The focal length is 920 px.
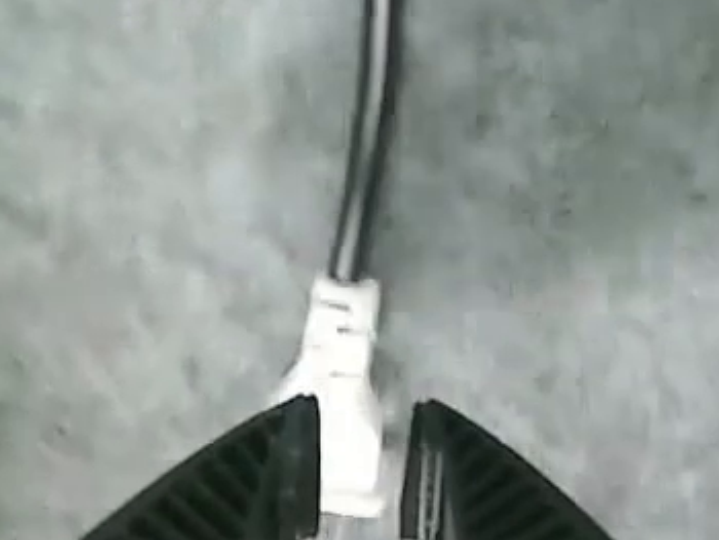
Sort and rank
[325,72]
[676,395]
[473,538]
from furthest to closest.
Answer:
[676,395] → [325,72] → [473,538]

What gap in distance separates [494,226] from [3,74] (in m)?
0.071

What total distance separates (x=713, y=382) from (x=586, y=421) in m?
0.021

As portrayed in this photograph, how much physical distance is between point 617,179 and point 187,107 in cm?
6.1

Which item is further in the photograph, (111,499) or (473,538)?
(111,499)

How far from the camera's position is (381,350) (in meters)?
0.146

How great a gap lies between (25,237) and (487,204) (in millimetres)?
68

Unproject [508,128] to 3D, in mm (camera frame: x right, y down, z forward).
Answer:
(21, -20, 128)

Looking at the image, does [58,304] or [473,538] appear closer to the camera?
[473,538]

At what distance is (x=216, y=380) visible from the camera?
15.0cm

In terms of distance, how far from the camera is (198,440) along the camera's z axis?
15.6 centimetres

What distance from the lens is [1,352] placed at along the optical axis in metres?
0.149

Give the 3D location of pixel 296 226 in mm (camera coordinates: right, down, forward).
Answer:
(-9, -6, 136)

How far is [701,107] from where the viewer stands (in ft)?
0.413

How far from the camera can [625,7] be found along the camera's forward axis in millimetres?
120

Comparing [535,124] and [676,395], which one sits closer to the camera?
[535,124]

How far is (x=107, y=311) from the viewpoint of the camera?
144mm

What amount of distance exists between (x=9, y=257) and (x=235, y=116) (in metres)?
0.042

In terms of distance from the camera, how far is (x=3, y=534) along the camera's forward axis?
0.550 feet

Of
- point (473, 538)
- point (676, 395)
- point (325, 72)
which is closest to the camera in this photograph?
point (473, 538)

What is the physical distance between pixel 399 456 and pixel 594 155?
0.061 m

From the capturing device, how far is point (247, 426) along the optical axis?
119 mm

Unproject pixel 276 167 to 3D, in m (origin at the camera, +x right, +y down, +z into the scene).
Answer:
(-0.012, -0.015, 0.132)
